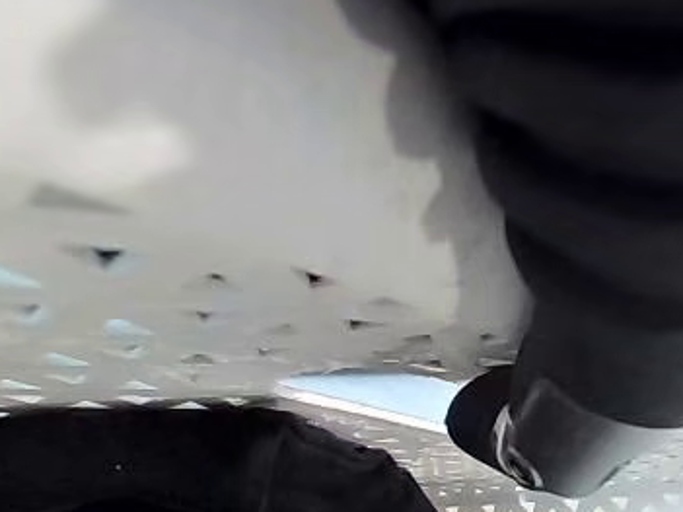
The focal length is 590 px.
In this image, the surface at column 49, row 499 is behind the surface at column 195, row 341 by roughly 0.038 meters.
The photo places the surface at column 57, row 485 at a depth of 0.130 meters.
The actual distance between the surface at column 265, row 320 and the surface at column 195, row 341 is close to 0.015 meters.
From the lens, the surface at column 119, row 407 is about 0.133 meters away.
